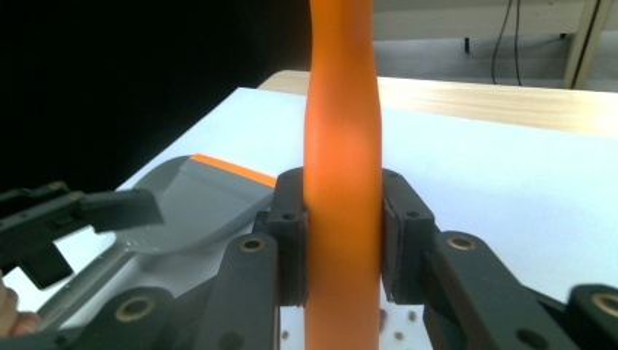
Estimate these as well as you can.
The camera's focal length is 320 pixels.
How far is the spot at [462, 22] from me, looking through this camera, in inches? 49.1 in
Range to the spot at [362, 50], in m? 0.083 m
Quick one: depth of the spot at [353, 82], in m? 0.082 m
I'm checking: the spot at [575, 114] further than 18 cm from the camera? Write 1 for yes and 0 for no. 1
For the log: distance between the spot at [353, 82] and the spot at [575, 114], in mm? 366 mm
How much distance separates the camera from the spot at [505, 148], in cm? 29.7 cm
